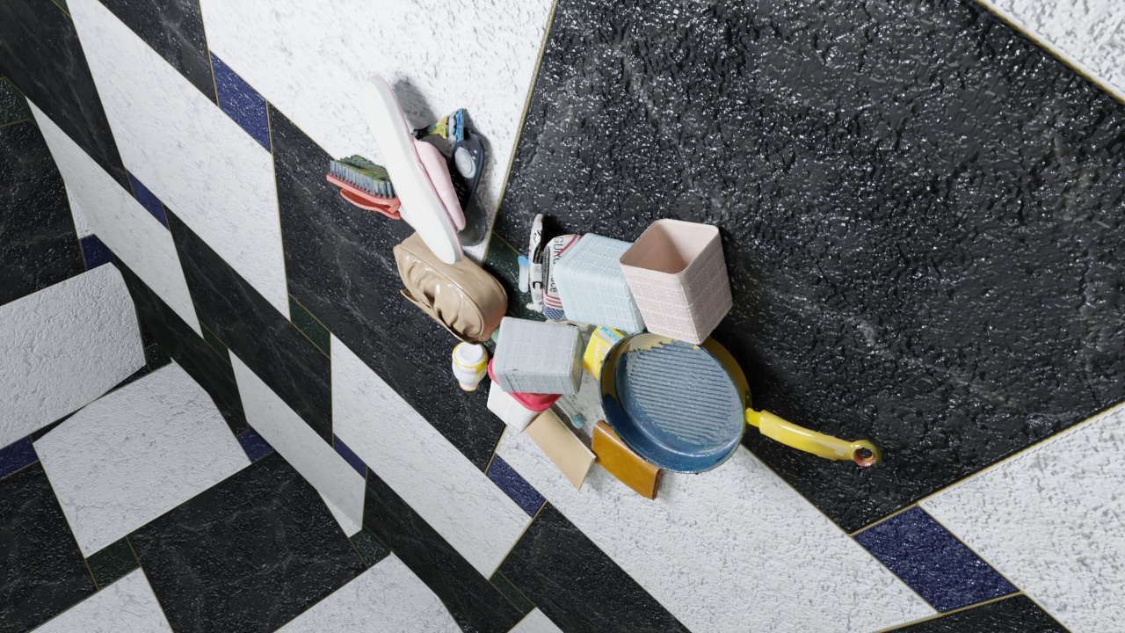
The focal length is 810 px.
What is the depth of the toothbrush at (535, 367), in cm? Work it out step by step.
Opposite edges: (521, 319), (521, 431)
Real size across the view ≈ 18.7 cm
Apparent size = 431 − 319 = 112 px
Distance from the camera = focal length × real size ÷ apparent size = 810 × 18.7 ÷ 112 = 135.2 cm
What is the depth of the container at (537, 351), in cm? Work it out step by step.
Opposite edges: (493, 355), (582, 355)
Real size across the view ≈ 12.7 cm
Apparent size = 582 − 493 = 89 px
Distance from the camera = focal length × real size ÷ apparent size = 810 × 12.7 ÷ 89 = 115.6 cm
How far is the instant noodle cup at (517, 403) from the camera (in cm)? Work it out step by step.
Opposite edges: (489, 360), (560, 397)
Real size across the view ≈ 12.6 cm
Apparent size = √((560 − 489)² + (397 − 360)²) = 80 px
Distance from the camera = focal length × real size ÷ apparent size = 810 × 12.6 ÷ 80 = 127.6 cm
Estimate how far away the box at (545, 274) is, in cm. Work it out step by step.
Opposite edges: (538, 214), (565, 320)
Real size across the view ≈ 15.0 cm
Apparent size = √((565 − 538)² + (320 − 214)²) = 109 px
Distance from the camera = focal length × real size ÷ apparent size = 810 × 15.0 ÷ 109 = 111.5 cm
